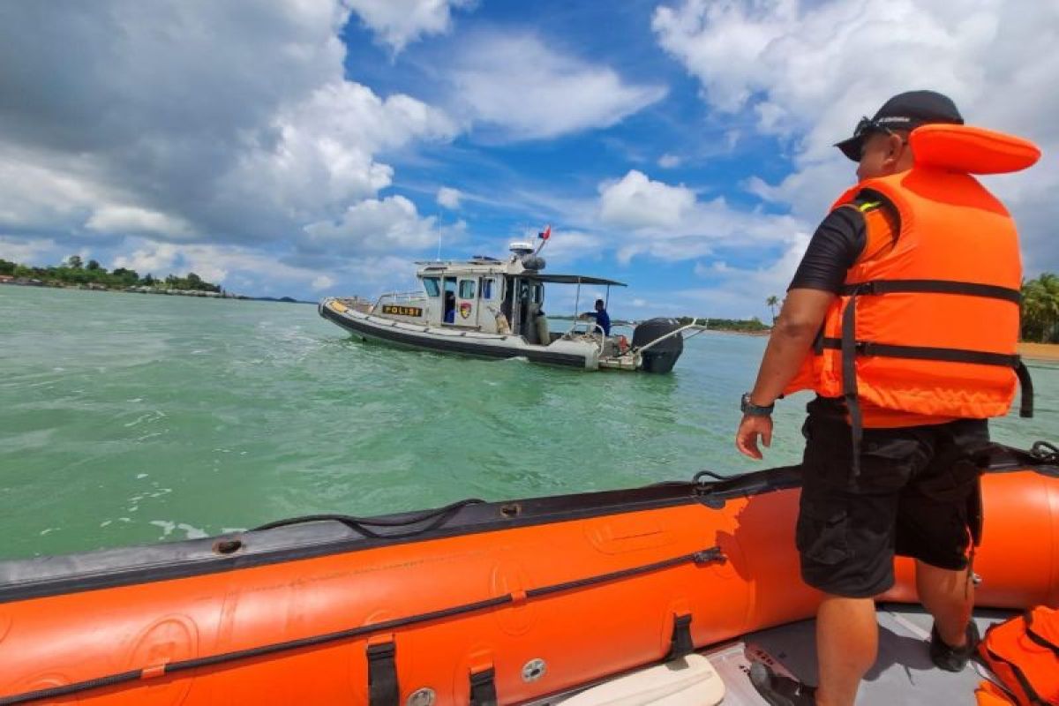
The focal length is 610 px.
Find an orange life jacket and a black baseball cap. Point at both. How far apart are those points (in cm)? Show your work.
Orange life jacket: pixel (931, 290), depth ≈ 123.0 cm
Black baseball cap: pixel (902, 117), depth ≈ 128.1 cm
Difference in the image plane ≈ 37.0 cm
Depth difference = 128.1 - 123.0 = 5.1 cm
Straight-line distance = √(difference in the image plane² + depth difference²) = √(37.0² + 5.1²) = 37.3 cm
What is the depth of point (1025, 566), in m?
1.567
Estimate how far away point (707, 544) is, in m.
1.486
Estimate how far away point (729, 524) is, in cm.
152.7
